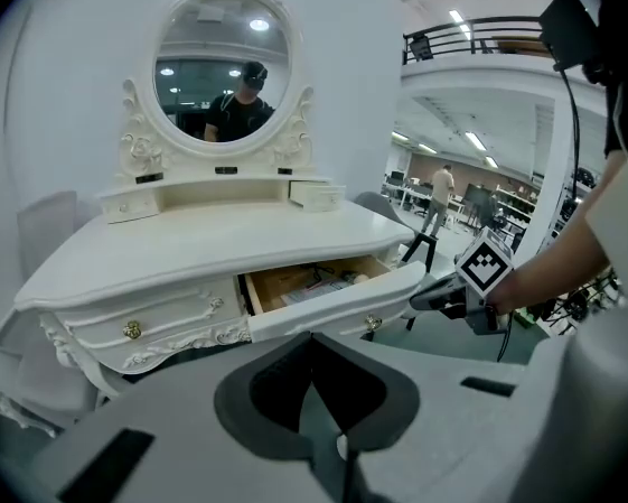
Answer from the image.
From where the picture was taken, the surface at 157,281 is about 0.187m away.
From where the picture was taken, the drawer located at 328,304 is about 0.240m away.
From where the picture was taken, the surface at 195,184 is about 0.432m away.
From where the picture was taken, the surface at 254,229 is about 0.349m away.
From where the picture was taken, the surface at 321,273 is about 0.450m away.
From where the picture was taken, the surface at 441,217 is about 3.262m away.
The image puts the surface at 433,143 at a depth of 4.037m.
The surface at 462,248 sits 3.150m from the camera.
